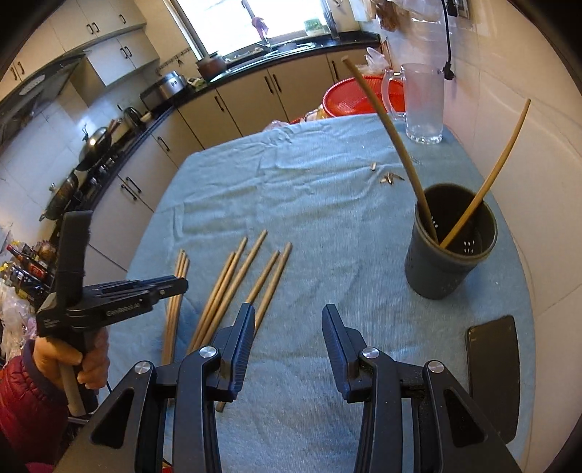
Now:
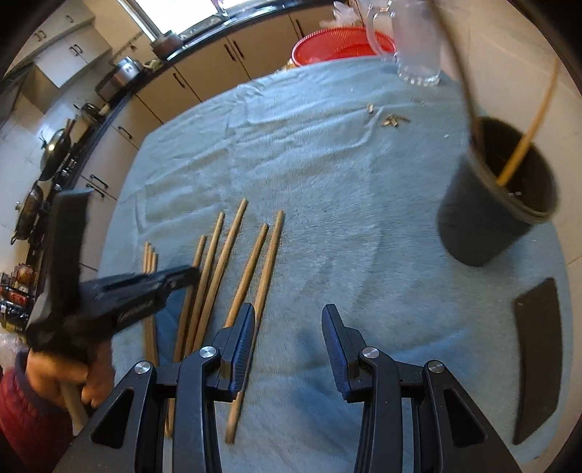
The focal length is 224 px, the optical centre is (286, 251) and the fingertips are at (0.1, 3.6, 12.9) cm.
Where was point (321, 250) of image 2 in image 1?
[313, 274]
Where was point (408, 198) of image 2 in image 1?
[386, 243]
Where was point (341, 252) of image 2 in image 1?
[327, 277]
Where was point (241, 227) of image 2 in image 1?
[259, 250]
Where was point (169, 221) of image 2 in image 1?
[202, 236]
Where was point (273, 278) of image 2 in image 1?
[277, 290]
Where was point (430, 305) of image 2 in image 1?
[388, 324]
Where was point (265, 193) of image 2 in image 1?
[281, 228]
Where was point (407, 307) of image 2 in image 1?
[370, 323]
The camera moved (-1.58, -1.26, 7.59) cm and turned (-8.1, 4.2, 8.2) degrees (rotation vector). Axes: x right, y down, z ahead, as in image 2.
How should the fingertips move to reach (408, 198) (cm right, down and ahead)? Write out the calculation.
Match in image 1: (386, 243)
Lens distortion: too large to triangulate
Estimated depth ≈ 18.6 cm
Right of the camera ≈ 11.7 cm
Down from the camera ≈ -5.0 cm
From the fingertips = (right, down, depth) - fingertips = (11.7, -5.0, 18.6) - (0.1, 3.6, 12.9) = (11.6, -8.6, 5.7) cm
Between the fingers? no
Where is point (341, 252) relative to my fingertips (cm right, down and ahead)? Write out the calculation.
Match in image 1: (327, 277)
Lens distortion: small
Without the rotation = (327, 277) rotated by (8.1, -4.2, -8.2) degrees = (311, 240)
Disparity in x = 311 - 341 = -30 px
Pixels from centre = 311 - 286 = 25 px
Depth = (focal length · move right - pixels from centre · move ahead) / disparity = (224 · (-1.58) - 25 · 7.59) / (-30) = (-353.92 - 189.75) / (-30) = -543.67 / (-30) = 18.1 cm
Right of the camera = (x - centre x) · depth / focal length = (341 - 286) · 18.1 / 224 = 4.4 cm
Down from the camera = (y - centre y) · depth / focal length = (252 - 251) · 18.1 / 224 = 0.1 cm
From the fingertips = (right, down, depth) - fingertips = (4.4, 0.1, 18.1) - (0.1, 3.6, 12.9) = (4.3, -3.5, 5.2) cm
Between the fingers? no
